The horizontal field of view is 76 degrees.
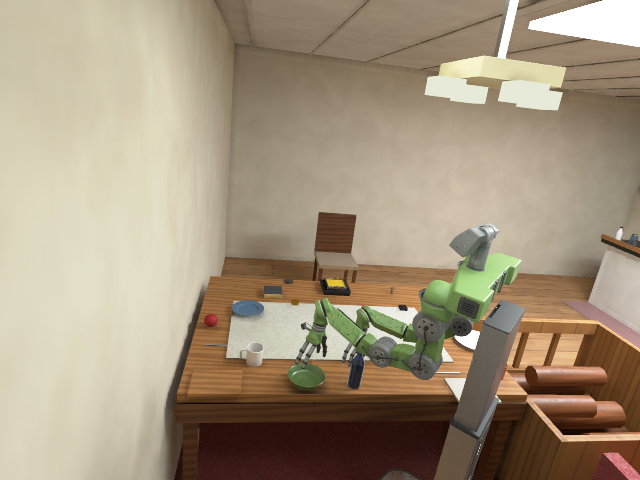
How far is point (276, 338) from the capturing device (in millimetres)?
2419

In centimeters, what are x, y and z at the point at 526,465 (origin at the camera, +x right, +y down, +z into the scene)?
(109.8, 119.9, 219.0)

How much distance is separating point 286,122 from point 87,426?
4.648 metres

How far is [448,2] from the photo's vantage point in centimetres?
213.1

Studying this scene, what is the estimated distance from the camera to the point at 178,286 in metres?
2.062

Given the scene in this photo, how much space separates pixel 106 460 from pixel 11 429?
1.857 ft

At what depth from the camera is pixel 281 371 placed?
2.148m

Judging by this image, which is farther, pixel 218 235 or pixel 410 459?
pixel 218 235

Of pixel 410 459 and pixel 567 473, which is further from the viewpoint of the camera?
pixel 410 459

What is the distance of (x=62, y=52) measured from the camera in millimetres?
720

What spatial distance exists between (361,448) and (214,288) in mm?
1474

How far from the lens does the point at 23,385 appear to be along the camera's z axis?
0.663 m

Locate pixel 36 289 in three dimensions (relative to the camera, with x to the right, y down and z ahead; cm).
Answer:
(-47.0, 8.2, 68.4)

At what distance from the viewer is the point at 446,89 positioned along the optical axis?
4.517 feet

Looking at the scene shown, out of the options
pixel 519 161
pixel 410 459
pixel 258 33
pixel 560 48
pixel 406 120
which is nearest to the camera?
pixel 410 459

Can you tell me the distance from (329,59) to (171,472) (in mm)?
4536

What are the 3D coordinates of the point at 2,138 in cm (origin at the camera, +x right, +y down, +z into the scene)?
(-43.7, -14.0, 56.7)

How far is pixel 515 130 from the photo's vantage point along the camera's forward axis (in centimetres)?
562.5

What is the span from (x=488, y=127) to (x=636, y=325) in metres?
2.990

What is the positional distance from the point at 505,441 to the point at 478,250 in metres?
1.507

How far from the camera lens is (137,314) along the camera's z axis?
132.4cm

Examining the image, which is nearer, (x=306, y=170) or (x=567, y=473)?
(x=567, y=473)

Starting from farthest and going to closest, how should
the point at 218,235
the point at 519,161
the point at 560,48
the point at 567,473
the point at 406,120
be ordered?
the point at 519,161
the point at 406,120
the point at 218,235
the point at 560,48
the point at 567,473
